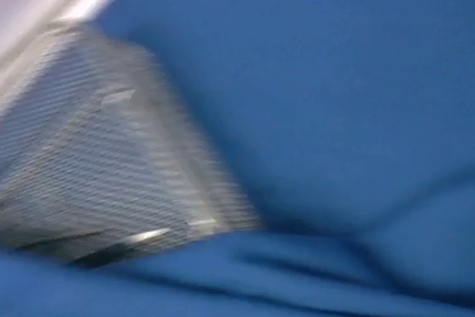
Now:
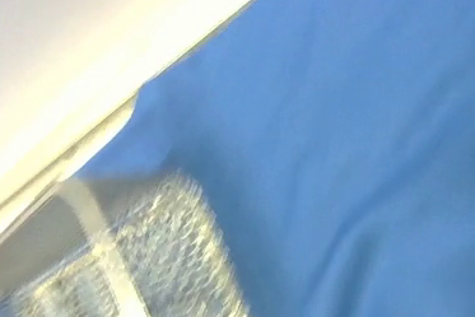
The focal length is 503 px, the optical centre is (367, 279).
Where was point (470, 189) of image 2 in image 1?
out of view
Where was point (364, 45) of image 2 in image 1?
out of view
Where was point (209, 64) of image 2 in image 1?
out of view
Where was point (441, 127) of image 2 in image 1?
out of view
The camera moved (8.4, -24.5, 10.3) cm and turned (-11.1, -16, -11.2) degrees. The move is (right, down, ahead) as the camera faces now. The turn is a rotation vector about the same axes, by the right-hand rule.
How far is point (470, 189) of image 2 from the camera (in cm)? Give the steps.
Same point in image 1: out of view, so can't triangulate
Depth by eye ≈ 18.9 cm
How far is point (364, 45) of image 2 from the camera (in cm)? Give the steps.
Same point in image 1: out of view, so can't triangulate
Depth by eye ≈ 19.9 cm
